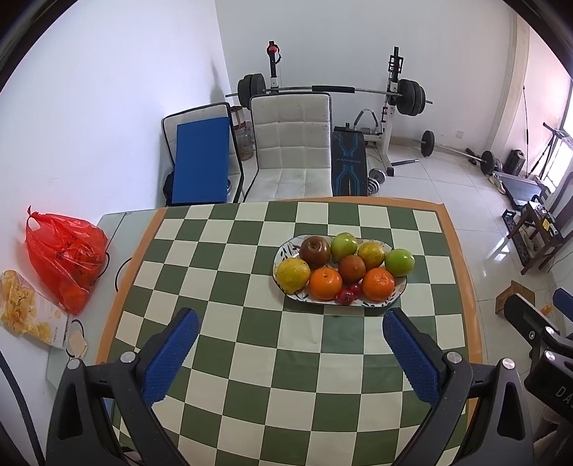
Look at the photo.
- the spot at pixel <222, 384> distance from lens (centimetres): 32.7
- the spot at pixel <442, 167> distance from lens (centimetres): 183.1
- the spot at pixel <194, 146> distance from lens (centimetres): 99.9
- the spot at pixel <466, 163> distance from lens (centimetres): 189.2
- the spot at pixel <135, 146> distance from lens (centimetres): 83.3
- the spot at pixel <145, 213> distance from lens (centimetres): 63.8
